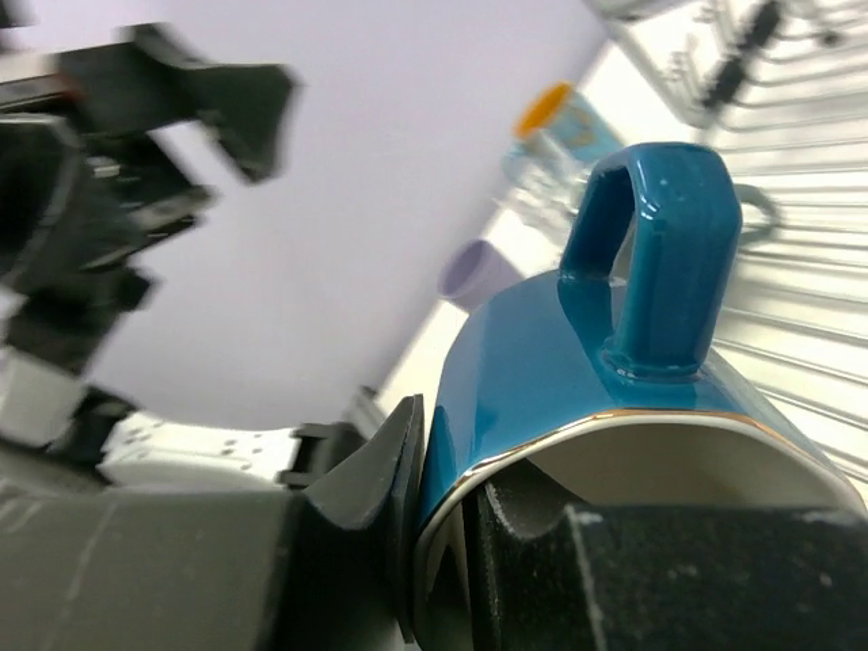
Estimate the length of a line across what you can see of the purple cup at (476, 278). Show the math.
Real size ≈ 7.2 cm
Opposite edges: (452, 303), (501, 254)
Size in the image = √((501 - 452)² + (303 - 254)²) = 69 px
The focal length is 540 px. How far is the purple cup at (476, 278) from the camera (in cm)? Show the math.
Depth = focal length × real size / size in the image = 540 × 7.2 / 69 = 56.3 cm
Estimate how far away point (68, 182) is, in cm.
17.1
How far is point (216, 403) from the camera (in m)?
0.77
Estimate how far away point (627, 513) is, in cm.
3.4
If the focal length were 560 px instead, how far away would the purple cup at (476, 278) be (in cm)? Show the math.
Depth = focal length × real size / size in the image = 560 × 7.2 / 69 = 58.4 cm
